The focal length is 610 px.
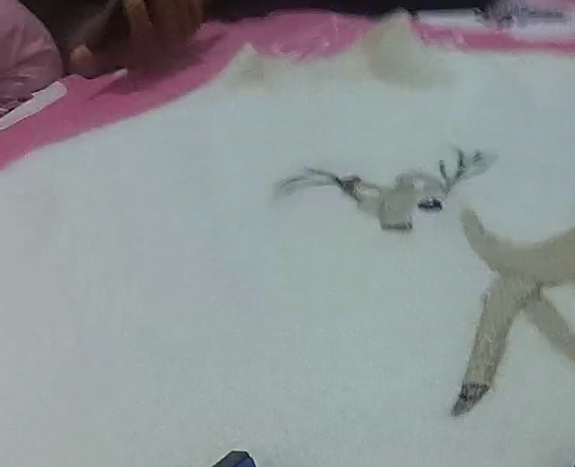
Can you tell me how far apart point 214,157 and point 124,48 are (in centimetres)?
22.9

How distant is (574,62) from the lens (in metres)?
0.375

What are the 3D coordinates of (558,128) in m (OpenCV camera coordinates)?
(0.143, -0.060, 0.301)

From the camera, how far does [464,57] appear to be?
15.43 inches

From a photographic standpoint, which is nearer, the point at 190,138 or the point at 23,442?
the point at 23,442

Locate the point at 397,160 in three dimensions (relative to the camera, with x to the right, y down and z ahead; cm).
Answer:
(5.2, -3.6, 28.8)

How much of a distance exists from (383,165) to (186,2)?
0.970 feet

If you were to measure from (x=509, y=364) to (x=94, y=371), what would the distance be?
0.134 meters

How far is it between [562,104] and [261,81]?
0.629 ft

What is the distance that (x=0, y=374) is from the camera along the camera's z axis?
0.648 ft

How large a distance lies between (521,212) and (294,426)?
137 mm

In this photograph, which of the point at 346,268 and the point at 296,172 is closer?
the point at 346,268

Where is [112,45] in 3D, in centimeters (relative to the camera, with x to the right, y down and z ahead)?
(-15.0, -15.8, 47.6)

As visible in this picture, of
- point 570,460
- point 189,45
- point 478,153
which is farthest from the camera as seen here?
point 189,45

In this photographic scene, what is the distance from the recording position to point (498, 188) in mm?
257

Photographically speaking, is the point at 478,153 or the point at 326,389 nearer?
the point at 326,389

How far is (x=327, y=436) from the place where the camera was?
0.157m

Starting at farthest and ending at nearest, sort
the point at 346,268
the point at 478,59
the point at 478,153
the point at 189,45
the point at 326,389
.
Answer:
the point at 189,45, the point at 478,59, the point at 478,153, the point at 346,268, the point at 326,389

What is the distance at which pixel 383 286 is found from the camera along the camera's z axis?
20.9cm

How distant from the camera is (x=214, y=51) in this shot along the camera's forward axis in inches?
22.06

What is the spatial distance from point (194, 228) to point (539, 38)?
0.410 metres

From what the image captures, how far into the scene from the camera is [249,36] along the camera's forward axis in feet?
1.949

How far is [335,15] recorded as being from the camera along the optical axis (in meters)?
0.653
